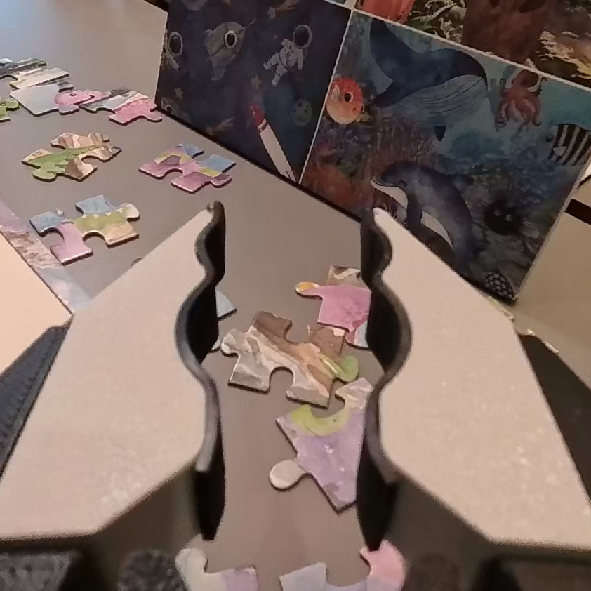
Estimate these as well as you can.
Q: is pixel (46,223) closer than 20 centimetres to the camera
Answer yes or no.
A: No
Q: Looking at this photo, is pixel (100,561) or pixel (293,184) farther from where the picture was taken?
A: Farther: pixel (293,184)
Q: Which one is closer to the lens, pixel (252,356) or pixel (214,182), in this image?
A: Closer: pixel (252,356)
